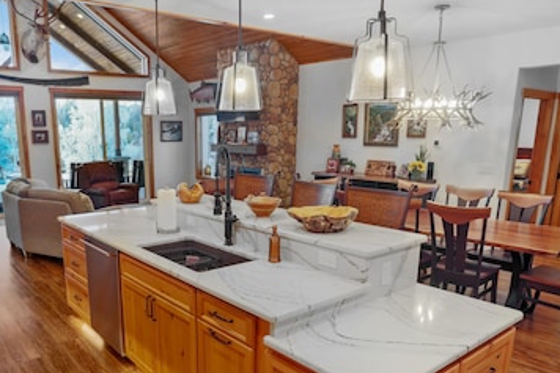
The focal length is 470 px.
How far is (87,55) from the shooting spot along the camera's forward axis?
9.38 meters

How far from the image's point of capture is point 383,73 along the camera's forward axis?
6.92 feet

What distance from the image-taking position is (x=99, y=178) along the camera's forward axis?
29.7 feet

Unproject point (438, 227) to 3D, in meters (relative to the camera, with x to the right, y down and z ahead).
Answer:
(1.46, 0.41, 4.61)

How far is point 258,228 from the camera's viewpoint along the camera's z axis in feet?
9.06

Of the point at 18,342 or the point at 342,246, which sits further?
the point at 18,342

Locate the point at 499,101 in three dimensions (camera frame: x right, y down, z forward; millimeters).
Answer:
(2596, -975, 6191)

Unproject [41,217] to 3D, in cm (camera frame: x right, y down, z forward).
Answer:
(-286, 37, 527)

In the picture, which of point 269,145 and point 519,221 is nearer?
point 519,221

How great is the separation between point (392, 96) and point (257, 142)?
676 centimetres

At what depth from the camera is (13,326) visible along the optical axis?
11.7 ft

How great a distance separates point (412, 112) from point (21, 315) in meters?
4.96

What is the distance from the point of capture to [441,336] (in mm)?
1922

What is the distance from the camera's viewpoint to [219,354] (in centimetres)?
212

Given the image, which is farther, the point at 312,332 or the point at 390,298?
the point at 390,298

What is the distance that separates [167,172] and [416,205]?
24.3ft

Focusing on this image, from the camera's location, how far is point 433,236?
12.5ft

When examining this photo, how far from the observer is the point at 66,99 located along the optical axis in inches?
357

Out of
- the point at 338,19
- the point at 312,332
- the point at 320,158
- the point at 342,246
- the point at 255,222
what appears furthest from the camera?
the point at 320,158

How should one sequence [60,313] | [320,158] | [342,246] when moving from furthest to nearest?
[320,158] > [60,313] > [342,246]

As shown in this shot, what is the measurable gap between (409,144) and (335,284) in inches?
208

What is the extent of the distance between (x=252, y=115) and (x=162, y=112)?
5.12 metres

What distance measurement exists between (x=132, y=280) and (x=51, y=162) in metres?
7.10
